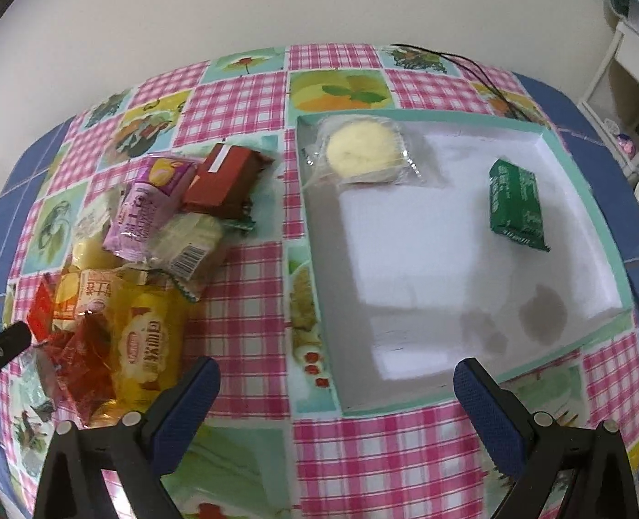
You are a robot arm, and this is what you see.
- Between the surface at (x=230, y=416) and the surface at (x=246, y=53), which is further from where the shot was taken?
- the surface at (x=246, y=53)
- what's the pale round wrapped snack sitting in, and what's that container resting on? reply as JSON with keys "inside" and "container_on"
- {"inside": "white tray with a green rim", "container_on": "tablecloth"}
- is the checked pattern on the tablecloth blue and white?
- No, it's pink and white.
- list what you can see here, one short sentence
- A pile of wrapped snacks, a green-rimmed white tray holding a round pale snack and a green packet, a patterned tablecloth, a black cable and black gripper jaws.
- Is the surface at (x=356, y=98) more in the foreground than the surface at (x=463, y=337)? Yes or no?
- no
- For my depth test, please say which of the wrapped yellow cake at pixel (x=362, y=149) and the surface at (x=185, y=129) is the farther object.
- the surface at (x=185, y=129)
